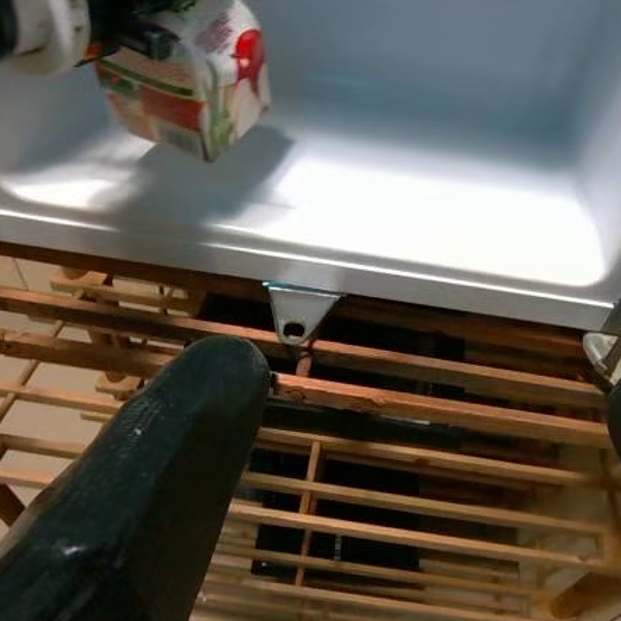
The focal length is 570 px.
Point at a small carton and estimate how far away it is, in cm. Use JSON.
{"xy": [192, 101], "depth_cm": 29.8}
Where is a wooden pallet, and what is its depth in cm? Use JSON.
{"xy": [482, 407], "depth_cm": 32.1}
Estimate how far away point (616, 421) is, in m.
0.101
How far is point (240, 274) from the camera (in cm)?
33.9
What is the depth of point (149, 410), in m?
0.069
